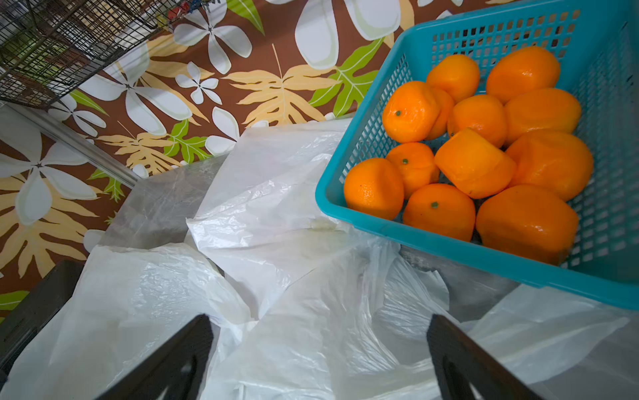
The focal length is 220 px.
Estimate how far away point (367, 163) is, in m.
0.26
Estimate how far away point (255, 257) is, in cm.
28.4
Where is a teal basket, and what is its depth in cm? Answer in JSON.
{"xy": [436, 39], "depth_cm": 36.2}
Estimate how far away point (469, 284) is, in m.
0.25
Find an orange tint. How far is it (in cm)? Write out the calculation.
Position in the image: (411, 111)
Edge pixels: (388, 100), (433, 124)
Apparent size = sqrt((433 - 388)**2 + (124 - 100)**2) = 51 px
Real size ~ 6.5 cm
Depth = focal length * real size / apparent size = 220 * 6.5 / 51 = 28.0 cm
